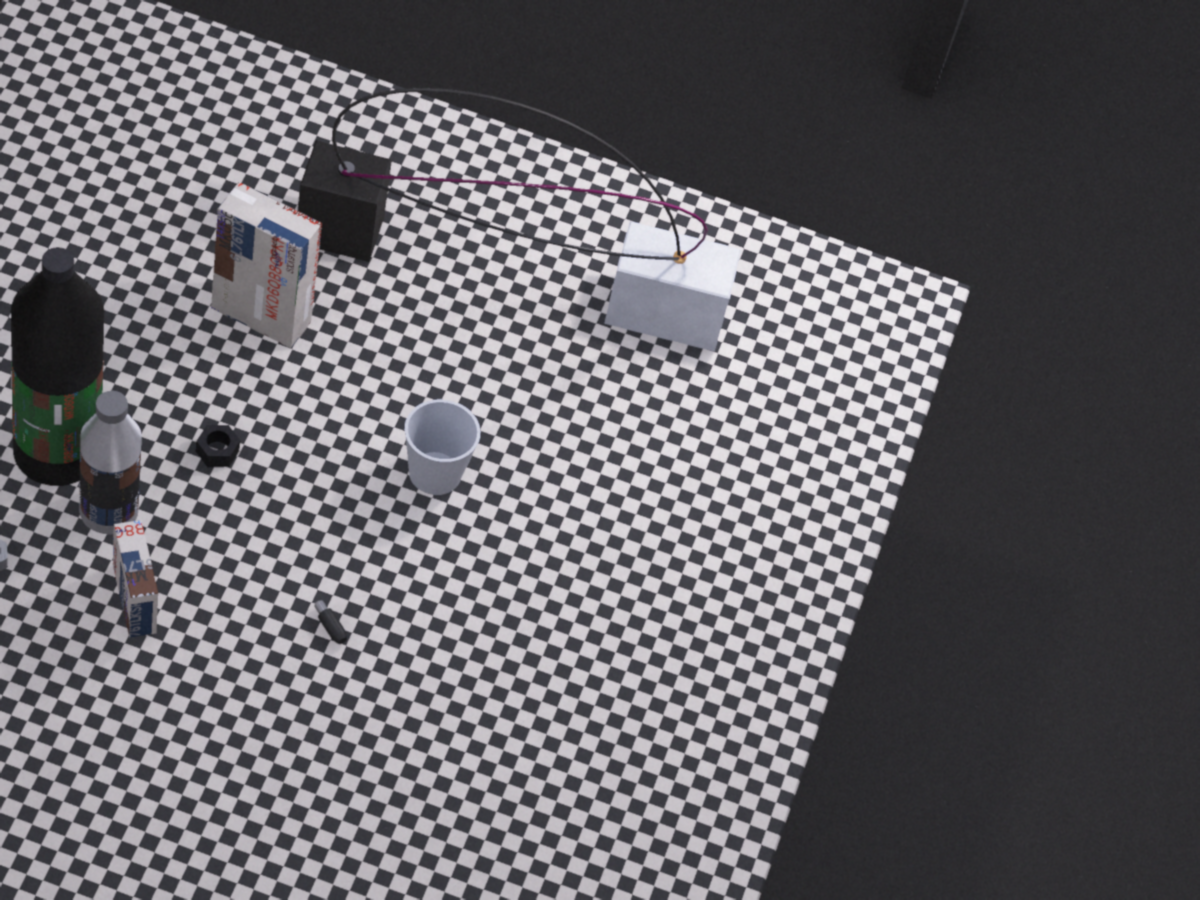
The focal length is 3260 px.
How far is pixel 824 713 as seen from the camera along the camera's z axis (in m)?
3.965

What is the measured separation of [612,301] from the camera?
344.4 centimetres

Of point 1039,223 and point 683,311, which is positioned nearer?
point 683,311

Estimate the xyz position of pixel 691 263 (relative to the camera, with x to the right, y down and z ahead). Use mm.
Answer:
(96, -195, 3418)

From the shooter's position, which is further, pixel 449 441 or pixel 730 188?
pixel 730 188

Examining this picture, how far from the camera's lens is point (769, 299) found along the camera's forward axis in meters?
3.529

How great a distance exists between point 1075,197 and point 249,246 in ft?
5.155

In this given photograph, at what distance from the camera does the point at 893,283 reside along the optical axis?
3.566 meters

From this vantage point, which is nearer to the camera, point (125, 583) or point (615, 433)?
point (125, 583)

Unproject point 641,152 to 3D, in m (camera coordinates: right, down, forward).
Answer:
(0.056, -0.405, 4.438)

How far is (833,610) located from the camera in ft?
10.858

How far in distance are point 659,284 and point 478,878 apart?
2.251 feet

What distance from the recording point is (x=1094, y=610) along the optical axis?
13.476 feet

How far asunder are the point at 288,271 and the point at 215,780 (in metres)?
0.538

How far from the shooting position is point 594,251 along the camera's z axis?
10.655ft

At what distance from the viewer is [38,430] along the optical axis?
10.470 ft

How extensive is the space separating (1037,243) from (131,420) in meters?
1.688

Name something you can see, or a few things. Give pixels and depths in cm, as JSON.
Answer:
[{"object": "bottle", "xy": [109, 465], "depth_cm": 314.4}, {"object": "cup", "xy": [440, 444], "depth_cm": 334.0}]
